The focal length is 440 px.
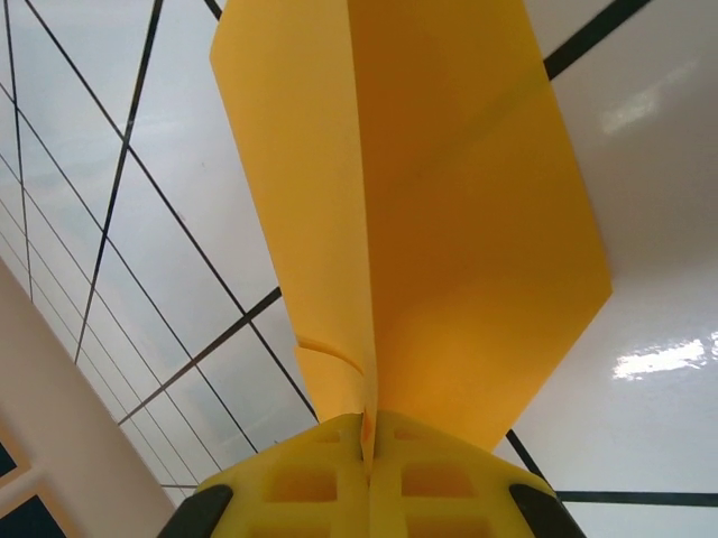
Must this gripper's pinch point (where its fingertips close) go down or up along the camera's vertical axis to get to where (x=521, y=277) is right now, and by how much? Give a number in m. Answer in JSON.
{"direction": "up", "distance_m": 0.034}

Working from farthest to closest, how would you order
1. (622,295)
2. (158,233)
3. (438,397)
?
(158,233) > (438,397) > (622,295)

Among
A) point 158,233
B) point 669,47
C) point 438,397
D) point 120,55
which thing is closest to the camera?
point 669,47

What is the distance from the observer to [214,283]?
0.700 ft

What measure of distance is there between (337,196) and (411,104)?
0.04 metres

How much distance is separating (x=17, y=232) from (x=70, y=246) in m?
0.16

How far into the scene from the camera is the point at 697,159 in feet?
0.25

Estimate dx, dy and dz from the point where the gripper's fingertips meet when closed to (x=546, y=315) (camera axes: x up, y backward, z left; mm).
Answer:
(25, -11, -42)

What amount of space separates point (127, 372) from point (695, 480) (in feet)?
1.43

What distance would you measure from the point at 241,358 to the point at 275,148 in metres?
0.13

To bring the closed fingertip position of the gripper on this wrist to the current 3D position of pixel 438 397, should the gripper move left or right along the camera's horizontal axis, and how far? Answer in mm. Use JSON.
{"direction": "right", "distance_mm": 20}

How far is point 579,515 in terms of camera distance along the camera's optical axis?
0.13m

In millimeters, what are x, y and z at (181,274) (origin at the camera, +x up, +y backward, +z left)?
(0, -234, 94)

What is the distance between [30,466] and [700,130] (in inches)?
29.30

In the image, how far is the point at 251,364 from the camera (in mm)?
228

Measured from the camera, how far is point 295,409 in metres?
0.22

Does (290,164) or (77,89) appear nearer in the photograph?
(290,164)

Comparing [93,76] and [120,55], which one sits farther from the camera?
[93,76]

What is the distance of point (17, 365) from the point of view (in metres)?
0.59

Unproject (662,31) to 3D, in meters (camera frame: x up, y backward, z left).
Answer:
(0.039, -0.071, -0.049)

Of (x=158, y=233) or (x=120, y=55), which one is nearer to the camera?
(x=120, y=55)

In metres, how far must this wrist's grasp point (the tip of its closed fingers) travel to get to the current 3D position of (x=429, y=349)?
0.03

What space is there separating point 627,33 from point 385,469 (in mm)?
82

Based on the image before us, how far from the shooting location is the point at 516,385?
0.12 m

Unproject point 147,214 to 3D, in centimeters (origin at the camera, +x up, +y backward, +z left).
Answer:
(3.1, -22.7, 10.9)

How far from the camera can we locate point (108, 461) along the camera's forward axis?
60.6cm

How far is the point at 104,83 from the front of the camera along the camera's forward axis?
194mm
